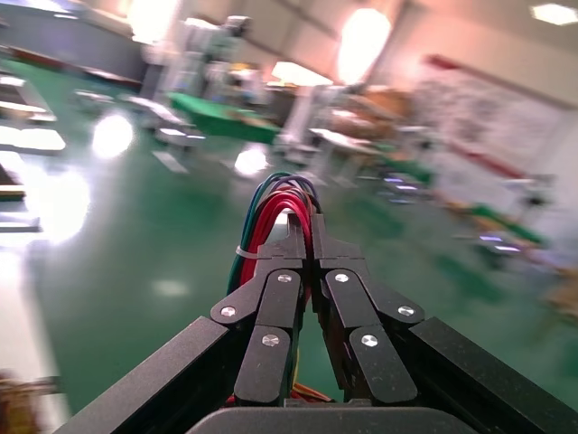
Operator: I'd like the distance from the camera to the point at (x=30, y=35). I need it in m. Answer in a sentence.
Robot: It's 4.84 m away.
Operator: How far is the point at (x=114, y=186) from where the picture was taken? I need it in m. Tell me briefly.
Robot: About 2.99 m from the camera.
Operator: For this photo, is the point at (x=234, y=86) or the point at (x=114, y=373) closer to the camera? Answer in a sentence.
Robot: The nearer one is the point at (x=114, y=373).
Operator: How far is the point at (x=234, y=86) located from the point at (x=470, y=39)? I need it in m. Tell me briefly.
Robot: Best guess: 3.41 m.
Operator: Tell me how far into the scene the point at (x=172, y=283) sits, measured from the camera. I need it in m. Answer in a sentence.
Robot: The camera is 2.25 m from the point at (x=172, y=283).
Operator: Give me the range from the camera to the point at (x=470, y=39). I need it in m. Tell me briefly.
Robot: 5.62 m from the camera.
